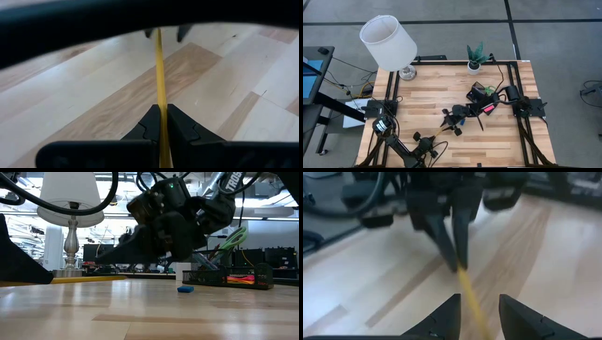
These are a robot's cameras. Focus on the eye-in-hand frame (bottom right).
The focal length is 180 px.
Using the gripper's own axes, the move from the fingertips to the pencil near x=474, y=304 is 0 cm to the left, 3 cm down and 4 cm forward.
